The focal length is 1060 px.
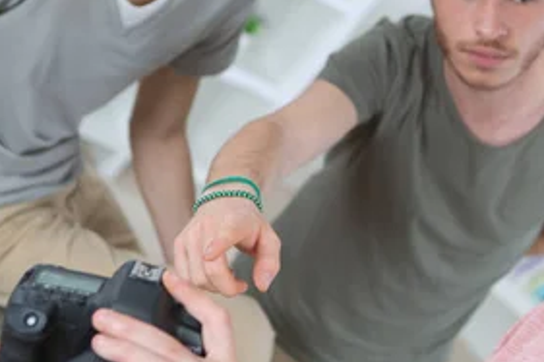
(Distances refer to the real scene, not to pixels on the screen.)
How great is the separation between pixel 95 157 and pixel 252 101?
55cm

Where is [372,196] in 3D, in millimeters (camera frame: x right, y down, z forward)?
(160, 25, 1675)

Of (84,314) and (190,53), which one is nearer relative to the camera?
(84,314)

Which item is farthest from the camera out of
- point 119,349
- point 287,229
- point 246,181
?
point 287,229

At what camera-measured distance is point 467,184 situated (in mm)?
1622

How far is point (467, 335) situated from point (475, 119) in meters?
2.01

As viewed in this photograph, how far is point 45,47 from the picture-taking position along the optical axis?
148cm

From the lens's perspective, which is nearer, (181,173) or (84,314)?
(84,314)

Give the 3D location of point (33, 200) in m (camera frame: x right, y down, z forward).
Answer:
(-0.36, 0.03, 1.64)

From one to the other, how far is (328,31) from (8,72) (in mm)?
2032

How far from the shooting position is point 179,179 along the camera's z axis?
1.88 meters

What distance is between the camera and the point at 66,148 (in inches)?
65.5

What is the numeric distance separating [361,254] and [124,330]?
0.95 meters

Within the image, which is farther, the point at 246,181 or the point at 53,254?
the point at 53,254

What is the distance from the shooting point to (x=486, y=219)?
1646mm

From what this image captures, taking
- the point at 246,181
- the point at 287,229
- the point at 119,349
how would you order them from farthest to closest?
1. the point at 287,229
2. the point at 246,181
3. the point at 119,349

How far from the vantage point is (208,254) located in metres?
1.03

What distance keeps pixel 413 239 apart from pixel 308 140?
314 mm

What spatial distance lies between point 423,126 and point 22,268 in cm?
63

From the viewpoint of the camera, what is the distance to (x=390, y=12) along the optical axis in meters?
3.58

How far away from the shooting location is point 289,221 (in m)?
1.83

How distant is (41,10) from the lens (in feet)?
4.71

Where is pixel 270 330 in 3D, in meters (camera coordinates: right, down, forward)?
(0.00, 0.23, 1.66)
